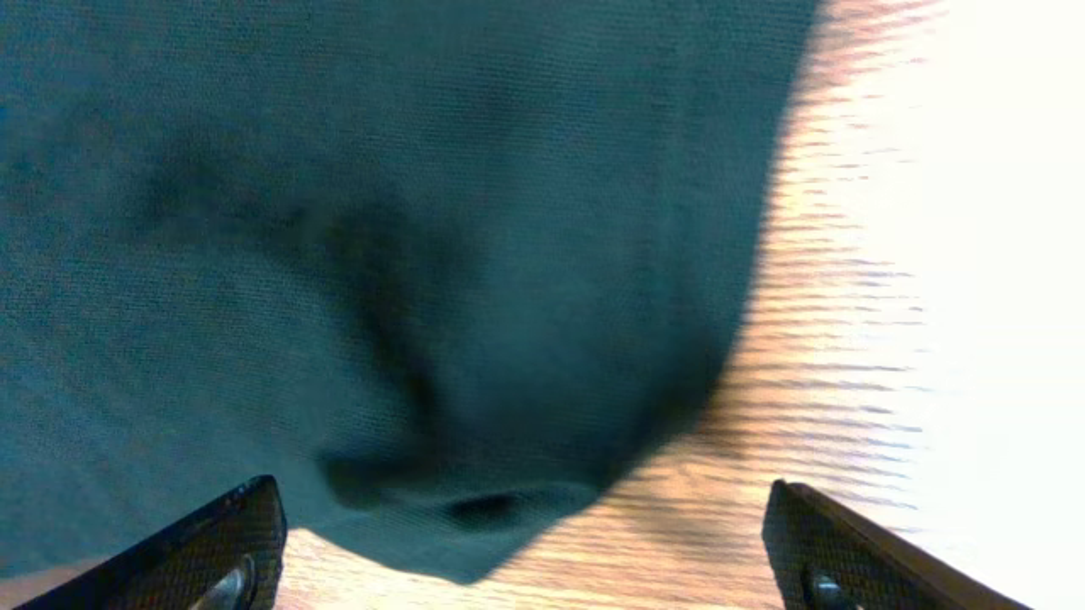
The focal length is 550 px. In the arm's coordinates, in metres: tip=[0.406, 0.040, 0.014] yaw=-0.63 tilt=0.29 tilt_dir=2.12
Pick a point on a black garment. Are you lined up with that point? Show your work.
Black garment: pixel (378, 212)
Going straight down, the gripper lands at: (565, 435)
Gap right in the picture ≈ -0.039 m
Gap up in the picture ≈ 0.046 m
Picture right, in the arm's axes = (cos(yaw), sin(yaw)) = (cos(-0.63), sin(-0.63)) = (0.808, -0.589)
Picture up, in the arm's axes = (-sin(yaw), cos(yaw)) = (0.589, 0.808)
Move = gap right · picture right + gap up · picture up = -0.039 · (0.808, -0.589) + 0.046 · (0.589, 0.808) = (-0.004, 0.060) m
Goal = tip + move = (0.406, 0.040) + (-0.004, 0.060) = (0.402, 0.100) m
Length of the move = √((-0.004)² + 0.060²) = 0.060 m
Lined up (within 0.02 m)? 0.060 ≥ 0.02, so no
